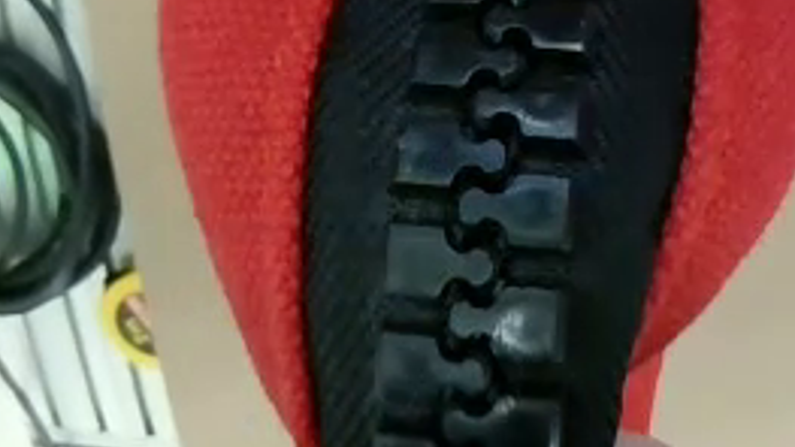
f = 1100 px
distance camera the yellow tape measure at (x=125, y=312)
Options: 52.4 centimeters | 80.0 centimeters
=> 52.4 centimeters
